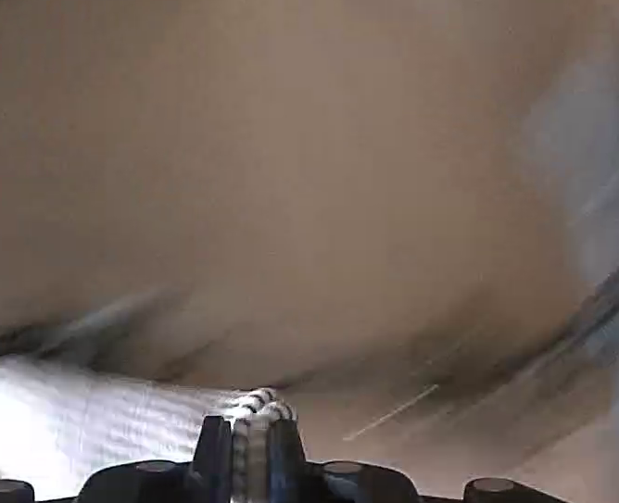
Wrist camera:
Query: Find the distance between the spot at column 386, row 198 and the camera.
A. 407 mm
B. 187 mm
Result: A
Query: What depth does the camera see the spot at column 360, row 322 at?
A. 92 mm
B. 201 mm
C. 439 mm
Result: C
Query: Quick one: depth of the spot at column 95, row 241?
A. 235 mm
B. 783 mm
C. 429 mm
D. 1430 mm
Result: C
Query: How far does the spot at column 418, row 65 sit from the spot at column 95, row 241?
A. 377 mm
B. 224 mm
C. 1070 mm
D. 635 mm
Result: B
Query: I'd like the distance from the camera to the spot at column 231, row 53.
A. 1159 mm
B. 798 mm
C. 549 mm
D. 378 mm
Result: D
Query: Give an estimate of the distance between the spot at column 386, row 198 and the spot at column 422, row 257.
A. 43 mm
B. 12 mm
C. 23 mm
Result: A
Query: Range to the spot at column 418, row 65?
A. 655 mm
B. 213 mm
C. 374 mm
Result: C
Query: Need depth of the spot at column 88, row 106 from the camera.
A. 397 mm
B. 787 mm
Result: A
